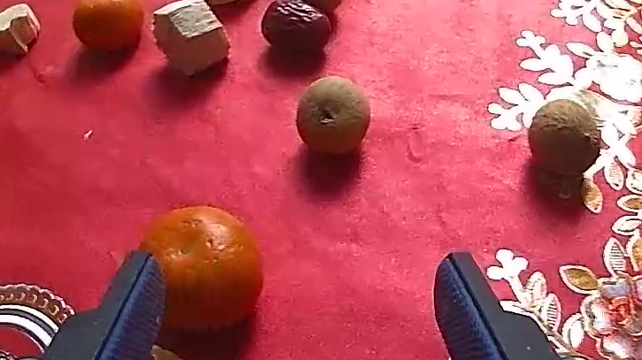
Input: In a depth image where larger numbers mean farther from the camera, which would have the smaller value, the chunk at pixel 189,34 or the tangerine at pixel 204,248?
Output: the tangerine
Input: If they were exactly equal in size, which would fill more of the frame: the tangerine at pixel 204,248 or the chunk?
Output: the tangerine
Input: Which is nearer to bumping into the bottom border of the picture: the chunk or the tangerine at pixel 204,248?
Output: the tangerine
